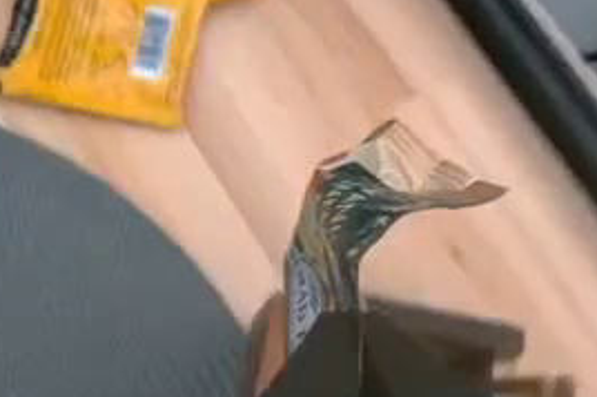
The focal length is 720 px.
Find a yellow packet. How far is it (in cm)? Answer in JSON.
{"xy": [101, 39], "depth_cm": 28.3}
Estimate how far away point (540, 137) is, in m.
0.31
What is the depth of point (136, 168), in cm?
27.6
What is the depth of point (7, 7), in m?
0.29
